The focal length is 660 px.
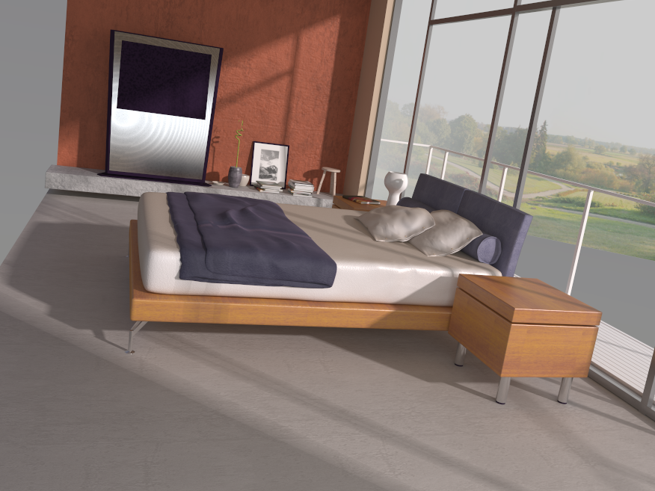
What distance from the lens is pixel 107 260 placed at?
522 cm

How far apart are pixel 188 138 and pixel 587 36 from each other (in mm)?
18846

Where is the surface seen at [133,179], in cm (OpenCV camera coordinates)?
(-217, -74, 745)

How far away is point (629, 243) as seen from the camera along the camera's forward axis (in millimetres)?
22611

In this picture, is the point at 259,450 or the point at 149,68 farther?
the point at 149,68

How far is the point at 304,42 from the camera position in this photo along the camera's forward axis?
811 cm

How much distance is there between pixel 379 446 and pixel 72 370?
1547mm

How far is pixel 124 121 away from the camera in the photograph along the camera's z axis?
24.1 ft

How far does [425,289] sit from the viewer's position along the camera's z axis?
408cm

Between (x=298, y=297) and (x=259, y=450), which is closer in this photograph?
(x=259, y=450)

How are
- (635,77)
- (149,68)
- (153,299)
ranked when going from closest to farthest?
(153,299)
(149,68)
(635,77)

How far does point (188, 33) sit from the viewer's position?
771 cm

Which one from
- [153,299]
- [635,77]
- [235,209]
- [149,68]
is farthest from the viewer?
[635,77]

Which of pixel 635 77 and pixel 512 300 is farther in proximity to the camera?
pixel 635 77

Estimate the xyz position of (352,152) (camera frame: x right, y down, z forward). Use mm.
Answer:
(322, -1191, 8489)

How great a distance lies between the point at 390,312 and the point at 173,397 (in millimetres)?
1411

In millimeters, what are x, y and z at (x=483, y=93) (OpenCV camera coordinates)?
(5642, -5492, 23777)

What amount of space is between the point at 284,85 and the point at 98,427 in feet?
19.8

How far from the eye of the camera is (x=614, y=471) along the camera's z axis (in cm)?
306

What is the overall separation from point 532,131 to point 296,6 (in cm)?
407

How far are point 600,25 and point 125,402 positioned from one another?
2291 cm

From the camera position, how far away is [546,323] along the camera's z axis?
3520 mm

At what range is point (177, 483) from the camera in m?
2.52
